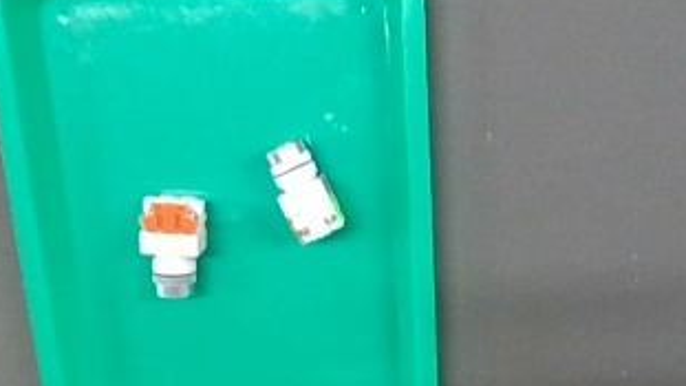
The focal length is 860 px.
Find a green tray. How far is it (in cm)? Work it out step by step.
Location: (151, 69)
Edge pixels: (12, 209), (429, 193)
Size in pixels = √((429 - 12)² + (209 - 193)²) = 417 px
Physical size ≈ 26.2 cm
Depth = focal length × physical size / size in pixels = 860 × 26.2 / 417 = 54.0 cm
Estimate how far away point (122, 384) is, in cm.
59.9
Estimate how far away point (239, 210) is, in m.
0.572
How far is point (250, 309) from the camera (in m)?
0.591
